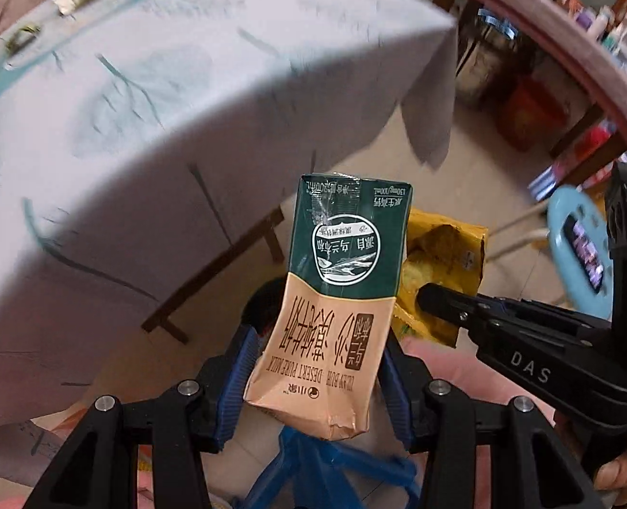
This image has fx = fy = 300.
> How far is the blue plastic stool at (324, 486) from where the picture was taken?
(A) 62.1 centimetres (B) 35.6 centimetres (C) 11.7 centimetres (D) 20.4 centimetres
(B)
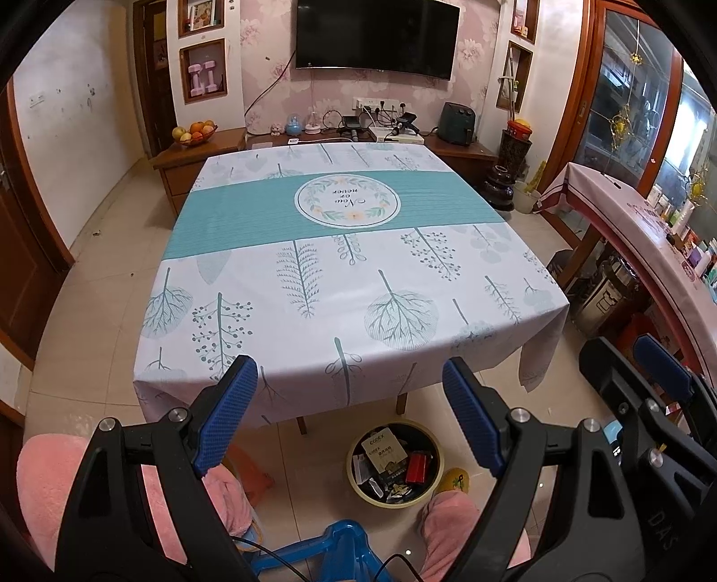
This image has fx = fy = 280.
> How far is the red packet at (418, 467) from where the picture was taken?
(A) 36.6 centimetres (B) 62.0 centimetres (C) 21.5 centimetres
(B)
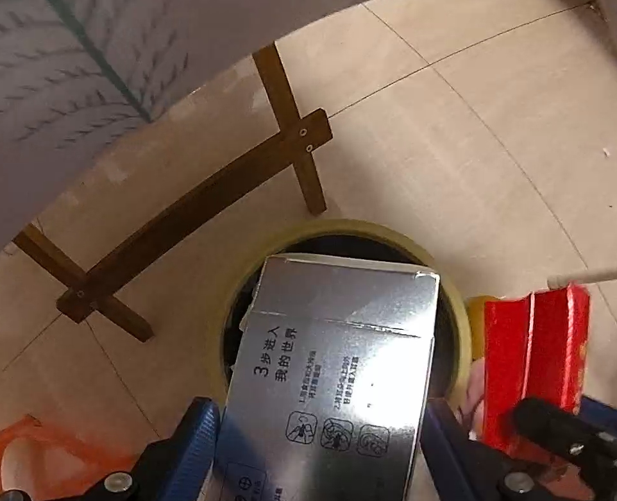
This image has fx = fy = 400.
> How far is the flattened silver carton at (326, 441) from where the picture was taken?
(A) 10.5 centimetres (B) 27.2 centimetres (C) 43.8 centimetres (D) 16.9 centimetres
(A)
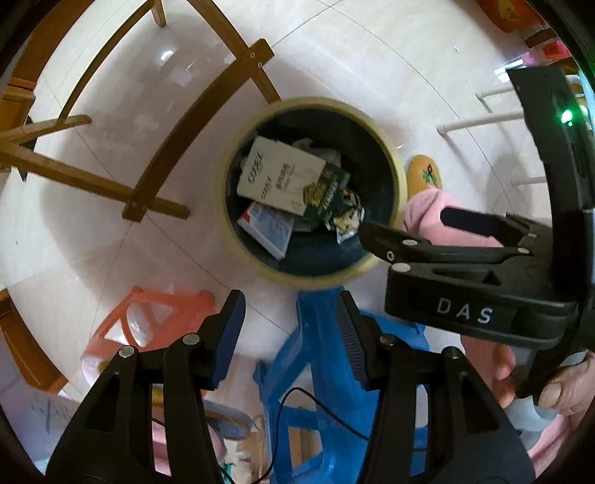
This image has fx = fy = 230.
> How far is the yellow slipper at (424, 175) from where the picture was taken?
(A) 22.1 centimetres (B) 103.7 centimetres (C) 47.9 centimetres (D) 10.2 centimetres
(C)
